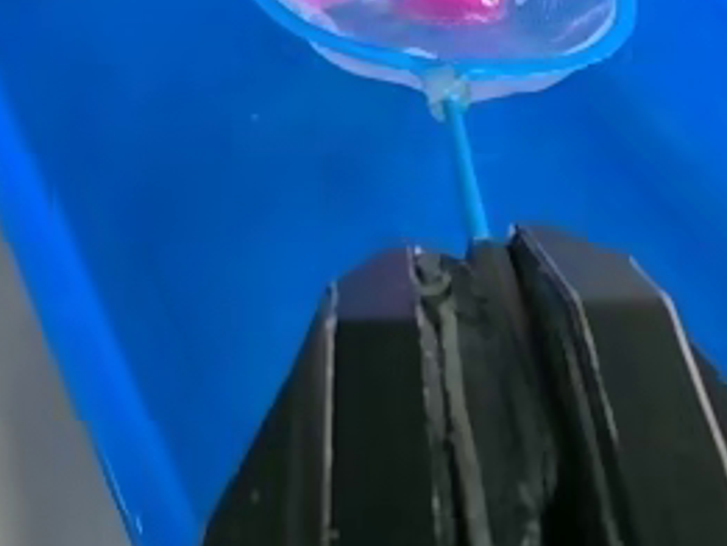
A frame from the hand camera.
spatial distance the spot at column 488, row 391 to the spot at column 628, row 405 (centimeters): 1.0
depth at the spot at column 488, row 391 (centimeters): 7.2
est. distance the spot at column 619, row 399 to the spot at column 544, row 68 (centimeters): 14.6
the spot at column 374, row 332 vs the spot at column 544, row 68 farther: spot at column 544, row 68
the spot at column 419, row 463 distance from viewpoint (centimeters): 6.3
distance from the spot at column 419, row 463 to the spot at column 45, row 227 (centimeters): 15.4
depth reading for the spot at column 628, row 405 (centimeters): 6.5
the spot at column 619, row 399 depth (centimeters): 6.6
